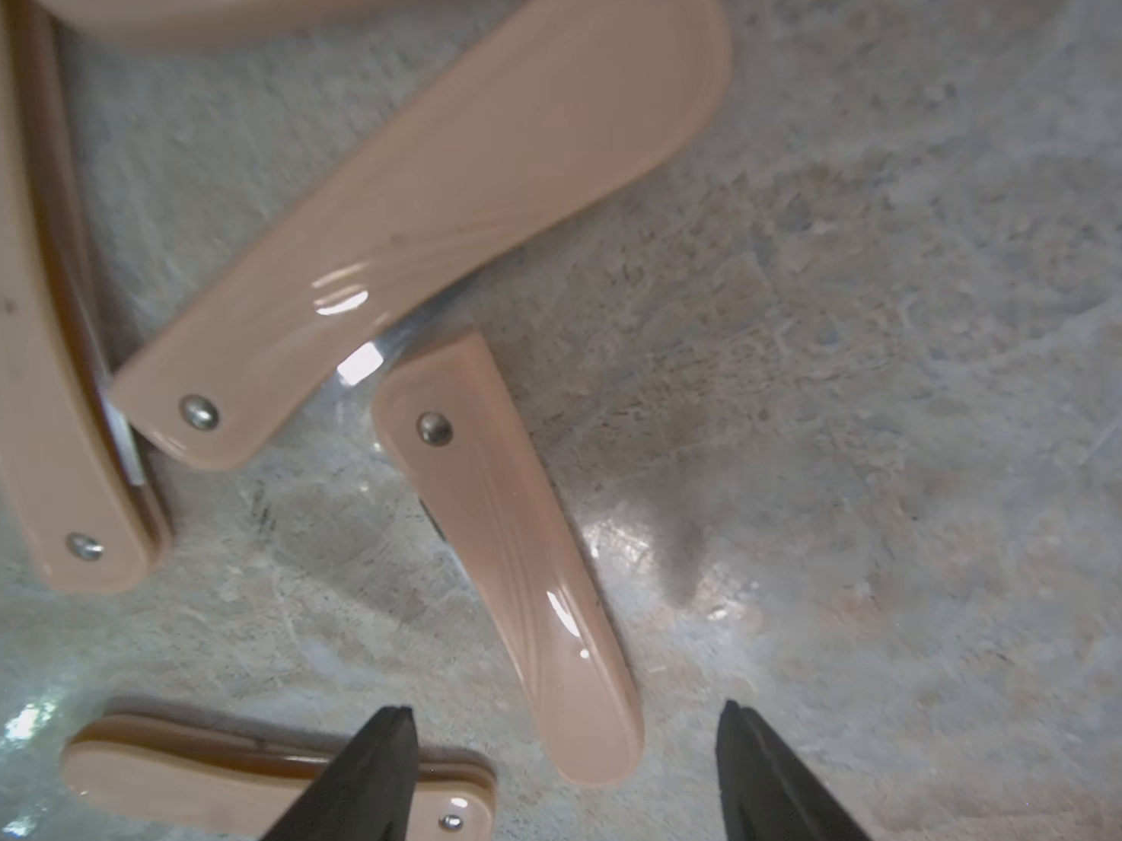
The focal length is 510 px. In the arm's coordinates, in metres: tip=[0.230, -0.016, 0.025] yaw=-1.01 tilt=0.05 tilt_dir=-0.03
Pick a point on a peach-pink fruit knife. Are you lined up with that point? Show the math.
Peach-pink fruit knife: at (515, 557)
Where the gripper would land: (569, 681)
Gap right in the image ≈ -0.010 m
Gap up in the image ≈ 0.027 m
Image right, in the arm's axes = (cos(yaw), sin(yaw)) = (cos(-1.01), sin(-1.01)) = (0.532, -0.847)
Image up, in the arm's axes = (-sin(yaw), cos(yaw)) = (0.847, 0.532)
Move = gap right * image right + gap up * image up = -0.010 * (0.532, -0.847) + 0.027 * (0.847, 0.532) = (0.018, 0.023) m
New position = tip + move = (0.230, -0.016) + (0.018, 0.023) = (0.248, 0.007) m
Distance to move = sqrt(0.018^2 + 0.023^2) = 0.029 m
Lined up (within 0.02 m)? 0.029 >= 0.02, so no
